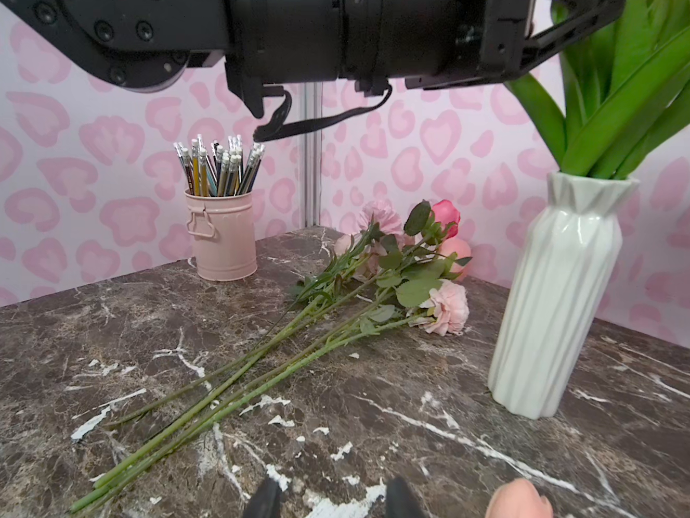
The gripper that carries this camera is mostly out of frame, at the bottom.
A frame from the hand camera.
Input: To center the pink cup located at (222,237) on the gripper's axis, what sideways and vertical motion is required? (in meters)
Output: 0.155 m to the left and 0.059 m down
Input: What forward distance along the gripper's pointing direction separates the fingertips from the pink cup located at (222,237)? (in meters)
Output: 0.408 m
